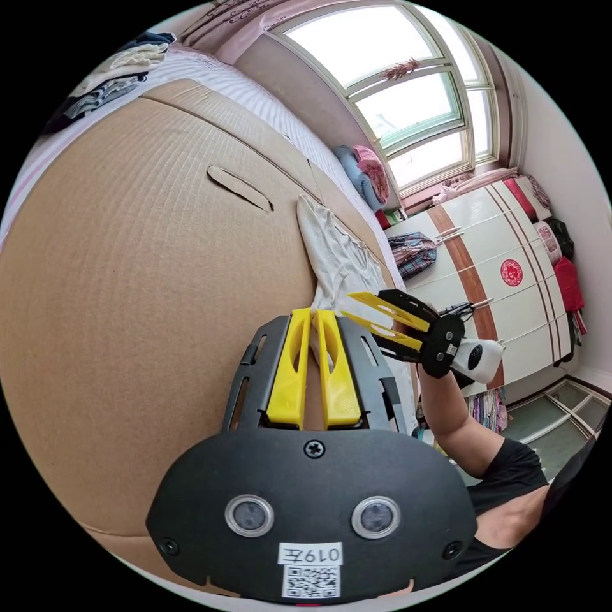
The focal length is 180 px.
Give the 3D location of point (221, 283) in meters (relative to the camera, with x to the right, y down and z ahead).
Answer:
(-0.089, -0.028, 0.170)

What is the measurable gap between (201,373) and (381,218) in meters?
3.370

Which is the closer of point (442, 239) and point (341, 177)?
point (341, 177)

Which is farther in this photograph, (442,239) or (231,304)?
(442,239)

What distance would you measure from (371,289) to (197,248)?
0.529m

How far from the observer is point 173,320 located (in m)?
0.121

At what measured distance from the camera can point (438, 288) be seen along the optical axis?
7.257ft

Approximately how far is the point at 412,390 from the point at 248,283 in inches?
32.17

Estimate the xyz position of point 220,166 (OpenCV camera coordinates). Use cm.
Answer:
(-14.1, -23.1, 21.3)

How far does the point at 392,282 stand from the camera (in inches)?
42.31

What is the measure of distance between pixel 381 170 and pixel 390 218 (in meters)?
1.405

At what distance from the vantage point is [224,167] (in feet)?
0.719

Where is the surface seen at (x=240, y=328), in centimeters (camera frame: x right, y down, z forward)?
(-6.8, 1.8, 17.2)

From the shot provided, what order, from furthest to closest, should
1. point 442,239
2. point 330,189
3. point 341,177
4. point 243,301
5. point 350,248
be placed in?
1. point 442,239
2. point 341,177
3. point 330,189
4. point 350,248
5. point 243,301

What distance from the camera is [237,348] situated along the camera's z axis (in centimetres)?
16.2

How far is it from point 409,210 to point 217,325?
3.754 metres

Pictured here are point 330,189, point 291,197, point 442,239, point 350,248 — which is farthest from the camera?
point 442,239

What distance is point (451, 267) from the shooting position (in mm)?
2089

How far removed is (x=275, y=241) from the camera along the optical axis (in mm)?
269

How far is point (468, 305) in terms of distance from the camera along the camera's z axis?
1891 mm

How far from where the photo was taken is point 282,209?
317 millimetres

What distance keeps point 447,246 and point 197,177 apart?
3072 mm

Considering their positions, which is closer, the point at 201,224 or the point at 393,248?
the point at 201,224
